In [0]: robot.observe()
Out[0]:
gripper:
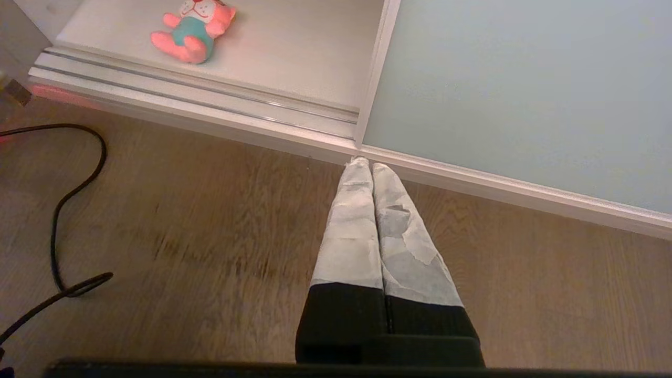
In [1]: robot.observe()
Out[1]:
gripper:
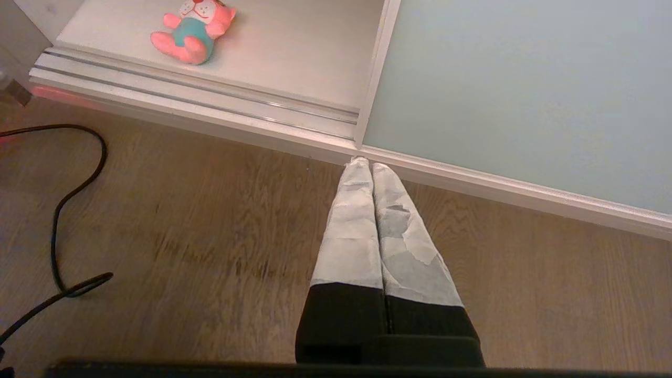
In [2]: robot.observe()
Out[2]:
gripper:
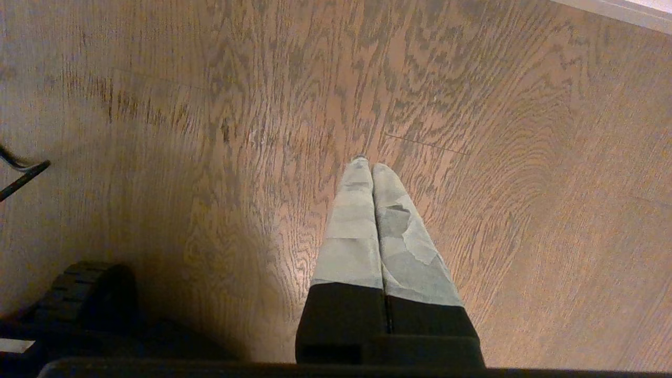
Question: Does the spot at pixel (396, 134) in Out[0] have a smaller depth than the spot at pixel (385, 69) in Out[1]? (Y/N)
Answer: N

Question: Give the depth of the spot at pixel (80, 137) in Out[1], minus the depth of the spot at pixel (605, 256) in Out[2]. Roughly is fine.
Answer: 8 inches

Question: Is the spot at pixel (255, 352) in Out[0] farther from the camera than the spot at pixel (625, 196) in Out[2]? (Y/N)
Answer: Y

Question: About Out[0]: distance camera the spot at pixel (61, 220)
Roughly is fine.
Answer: approximately 26 inches

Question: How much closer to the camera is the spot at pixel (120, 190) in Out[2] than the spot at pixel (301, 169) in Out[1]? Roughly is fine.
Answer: 10 inches

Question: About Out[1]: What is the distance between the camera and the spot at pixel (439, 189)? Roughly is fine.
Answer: approximately 29 inches

